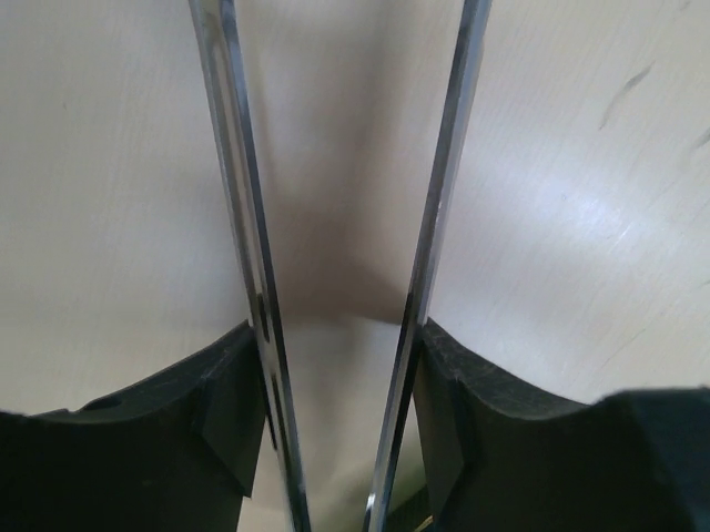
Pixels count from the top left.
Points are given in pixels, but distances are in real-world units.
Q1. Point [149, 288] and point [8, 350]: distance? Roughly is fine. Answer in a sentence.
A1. That's roughly 58 mm.

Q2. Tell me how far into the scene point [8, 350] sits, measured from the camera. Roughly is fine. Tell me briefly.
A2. Roughly 151 mm from the viewpoint.

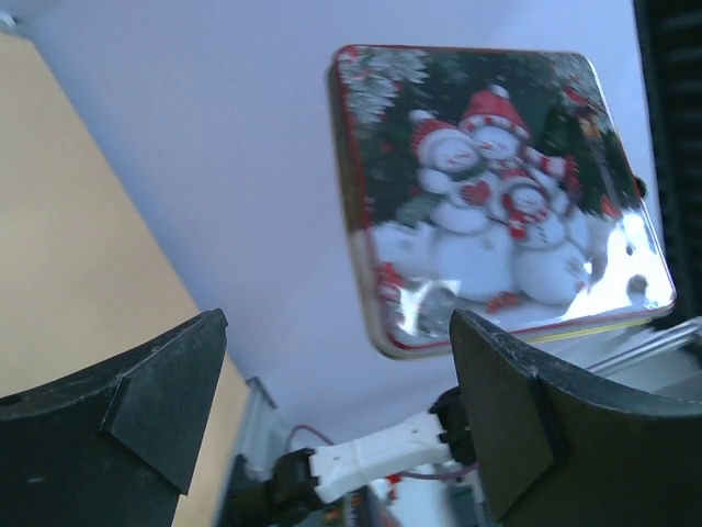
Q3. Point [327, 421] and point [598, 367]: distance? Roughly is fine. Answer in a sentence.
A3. That's roughly 632 mm.

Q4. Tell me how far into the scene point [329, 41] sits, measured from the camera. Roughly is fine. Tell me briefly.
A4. Roughly 713 mm from the viewpoint.

